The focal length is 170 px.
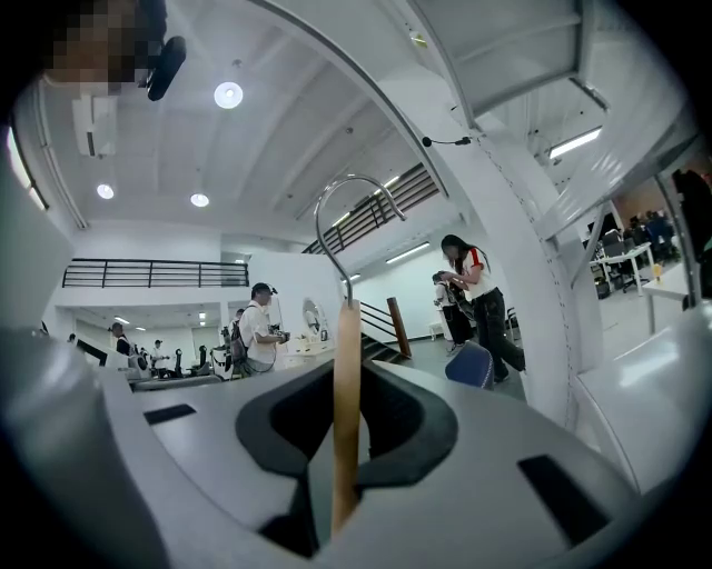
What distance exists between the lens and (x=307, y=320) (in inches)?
107.29

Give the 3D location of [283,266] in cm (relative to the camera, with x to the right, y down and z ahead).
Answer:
(-143.1, -27.2, 327.9)

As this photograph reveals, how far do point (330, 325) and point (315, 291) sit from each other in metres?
0.582

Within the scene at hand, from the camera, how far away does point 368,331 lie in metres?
5.047

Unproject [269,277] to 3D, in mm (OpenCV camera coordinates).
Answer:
(-2000, -50, 3786)

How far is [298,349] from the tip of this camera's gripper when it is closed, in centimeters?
273.1

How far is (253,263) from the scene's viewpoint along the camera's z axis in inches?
182.35

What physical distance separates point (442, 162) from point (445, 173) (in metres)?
0.227

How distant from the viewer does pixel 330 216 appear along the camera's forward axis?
7.751 metres

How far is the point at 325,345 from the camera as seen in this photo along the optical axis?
2244mm

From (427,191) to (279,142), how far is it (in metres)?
4.337

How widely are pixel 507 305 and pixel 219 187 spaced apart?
8.916m

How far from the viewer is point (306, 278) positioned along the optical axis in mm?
2725

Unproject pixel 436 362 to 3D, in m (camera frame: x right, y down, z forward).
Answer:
(1.361, 1.360, 2.389)

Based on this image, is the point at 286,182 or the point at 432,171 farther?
the point at 286,182

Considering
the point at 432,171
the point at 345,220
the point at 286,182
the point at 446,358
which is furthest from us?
the point at 286,182

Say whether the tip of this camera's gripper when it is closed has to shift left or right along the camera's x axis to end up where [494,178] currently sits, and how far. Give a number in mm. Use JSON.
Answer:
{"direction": "right", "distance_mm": 453}

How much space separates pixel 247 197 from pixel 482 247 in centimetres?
761.1

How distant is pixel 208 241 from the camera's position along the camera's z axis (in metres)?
4.582

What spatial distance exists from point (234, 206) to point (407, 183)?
6.187 meters

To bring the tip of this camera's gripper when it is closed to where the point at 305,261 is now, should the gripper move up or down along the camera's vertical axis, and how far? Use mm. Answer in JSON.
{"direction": "up", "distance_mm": 352}

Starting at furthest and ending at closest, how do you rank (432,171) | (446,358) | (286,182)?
(286,182), (446,358), (432,171)

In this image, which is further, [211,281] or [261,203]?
[261,203]

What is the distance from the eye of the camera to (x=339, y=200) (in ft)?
22.388

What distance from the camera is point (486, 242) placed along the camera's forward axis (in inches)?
122.60

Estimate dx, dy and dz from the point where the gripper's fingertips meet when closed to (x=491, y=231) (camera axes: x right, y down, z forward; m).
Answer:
(0.538, -0.237, 0.416)

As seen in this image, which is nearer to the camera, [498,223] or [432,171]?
[498,223]
